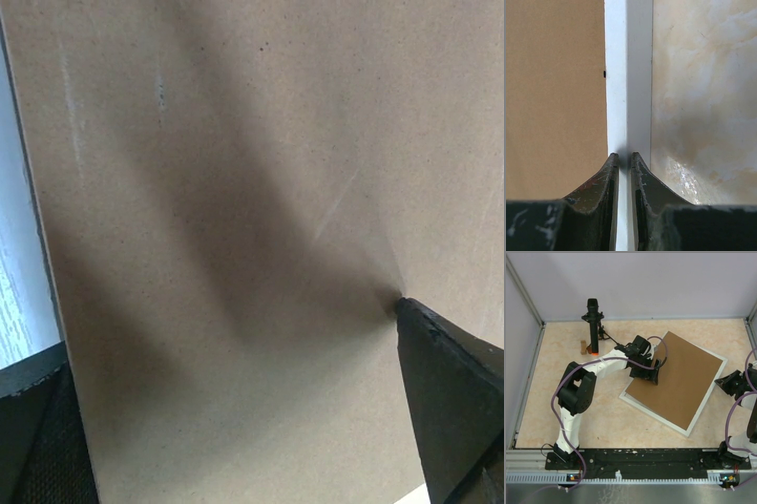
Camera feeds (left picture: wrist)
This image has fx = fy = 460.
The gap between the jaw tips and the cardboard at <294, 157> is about 6.1cm.
